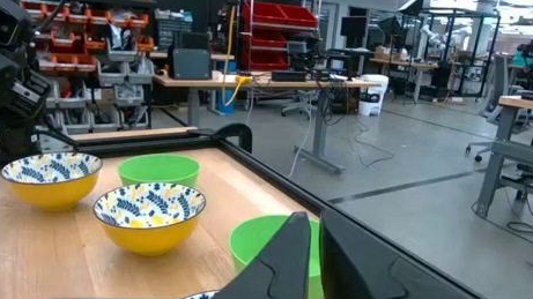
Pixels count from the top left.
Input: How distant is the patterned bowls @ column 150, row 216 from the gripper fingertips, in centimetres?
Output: 40.2cm.
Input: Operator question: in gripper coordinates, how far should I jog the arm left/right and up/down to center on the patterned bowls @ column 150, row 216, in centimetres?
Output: Left 16.6cm, down 17.6cm.
